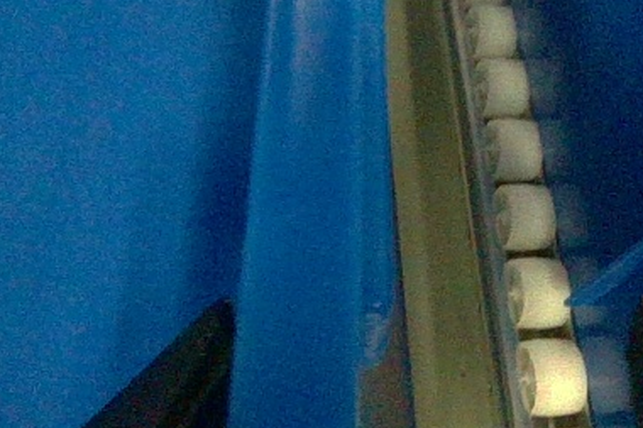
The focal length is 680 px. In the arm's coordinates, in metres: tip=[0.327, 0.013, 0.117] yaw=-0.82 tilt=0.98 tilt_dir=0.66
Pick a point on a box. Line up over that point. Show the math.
Box: at (44, 171)
Spot straight below the gripper: (348, 419)
Error right in the image ≈ -0.122 m
Error up in the image ≈ 0.088 m
Image right, in the arm's axes = (cos(yaw), sin(yaw)) = (cos(-0.82), sin(-0.82)) = (0.682, -0.731)
Image up, in the arm's axes = (-sin(yaw), cos(yaw)) = (0.731, 0.682)
Move = error right * image right + error up * image up = -0.122 * (0.682, -0.731) + 0.088 * (0.731, 0.682) = (-0.019, 0.149) m
Goal = tip + move = (0.327, 0.013) + (-0.019, 0.149) = (0.308, 0.162) m
Distance to move = sqrt((-0.019)^2 + 0.149^2) = 0.150 m
Lined up to begin with (within 0.02 m)? 0.150 >= 0.02, so no
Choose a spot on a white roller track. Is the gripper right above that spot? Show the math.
White roller track: at (528, 205)
Spot straight below the gripper: (348, 419)
Error right in the image ≈ 0.084 m
Error up in the image ≈ 0.100 m
Image right, in the arm's axes = (cos(yaw), sin(yaw)) = (cos(-0.82), sin(-0.82)) = (0.682, -0.731)
Image up, in the arm's axes = (-sin(yaw), cos(yaw)) = (0.731, 0.682)
Move = error right * image right + error up * image up = 0.084 * (0.682, -0.731) + 0.100 * (0.731, 0.682) = (0.130, 0.007) m
Goal = tip + move = (0.327, 0.013) + (0.130, 0.007) = (0.457, 0.020) m
Distance to move = sqrt(0.130^2 + 0.007^2) = 0.130 m
Lined up (within 0.02 m)? 0.130 >= 0.02, so no
